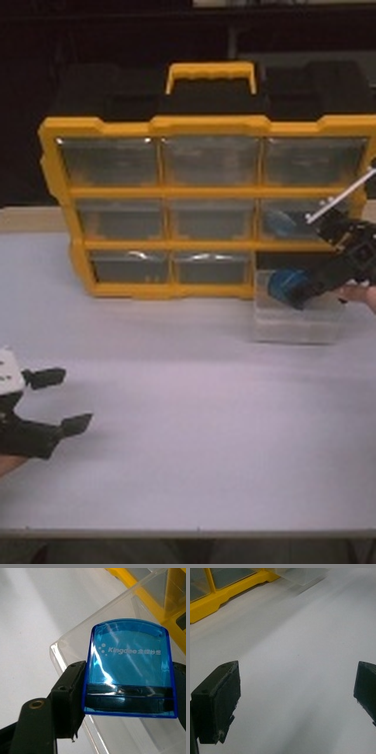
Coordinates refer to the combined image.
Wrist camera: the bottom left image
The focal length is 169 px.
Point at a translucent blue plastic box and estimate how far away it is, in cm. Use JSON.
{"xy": [128, 673], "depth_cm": 8.5}
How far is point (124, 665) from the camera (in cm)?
8.6
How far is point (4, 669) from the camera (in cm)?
25.9
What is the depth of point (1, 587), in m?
0.312
